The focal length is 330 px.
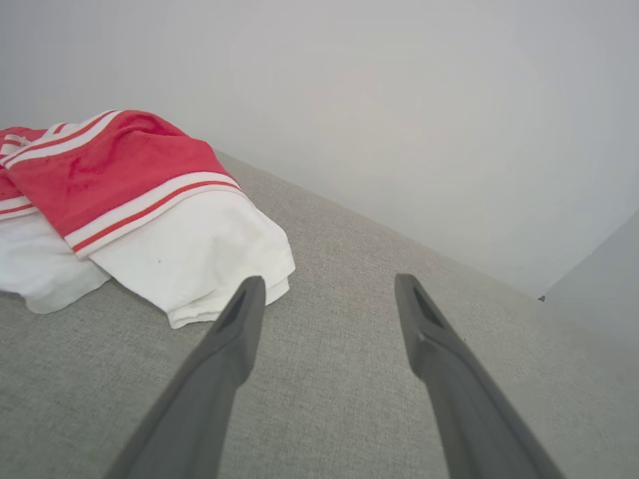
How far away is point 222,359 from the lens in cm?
7.4

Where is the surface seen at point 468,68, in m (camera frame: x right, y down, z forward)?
(0.228, -0.261, 0.479)

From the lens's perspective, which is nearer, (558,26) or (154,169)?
(154,169)

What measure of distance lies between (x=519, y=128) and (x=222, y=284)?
1.770 ft

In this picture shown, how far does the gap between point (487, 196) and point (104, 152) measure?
590 millimetres

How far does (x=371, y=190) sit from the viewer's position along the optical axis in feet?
1.999

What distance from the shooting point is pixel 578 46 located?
449 millimetres

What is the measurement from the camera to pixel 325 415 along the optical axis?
20.7cm

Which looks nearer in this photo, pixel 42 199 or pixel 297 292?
pixel 42 199

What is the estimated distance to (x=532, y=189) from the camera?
22.81 inches

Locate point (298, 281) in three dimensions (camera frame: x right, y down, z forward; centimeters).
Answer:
(-1.8, 3.6, 28.5)

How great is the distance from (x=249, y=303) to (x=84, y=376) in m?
0.150

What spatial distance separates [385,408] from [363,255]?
0.537ft

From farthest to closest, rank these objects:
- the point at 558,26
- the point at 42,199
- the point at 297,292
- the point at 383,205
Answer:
the point at 383,205, the point at 558,26, the point at 297,292, the point at 42,199

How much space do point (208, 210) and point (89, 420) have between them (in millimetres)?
134

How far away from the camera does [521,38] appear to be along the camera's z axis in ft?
1.479

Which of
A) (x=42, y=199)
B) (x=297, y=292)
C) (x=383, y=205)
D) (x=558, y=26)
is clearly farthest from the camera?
(x=383, y=205)

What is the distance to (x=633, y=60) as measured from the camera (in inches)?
17.80

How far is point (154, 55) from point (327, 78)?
0.278m

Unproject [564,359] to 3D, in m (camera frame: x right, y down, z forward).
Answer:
(0.268, 0.132, 0.344)

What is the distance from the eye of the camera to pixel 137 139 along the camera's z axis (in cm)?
23.9

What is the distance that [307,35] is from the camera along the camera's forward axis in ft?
1.558

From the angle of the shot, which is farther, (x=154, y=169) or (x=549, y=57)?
(x=549, y=57)
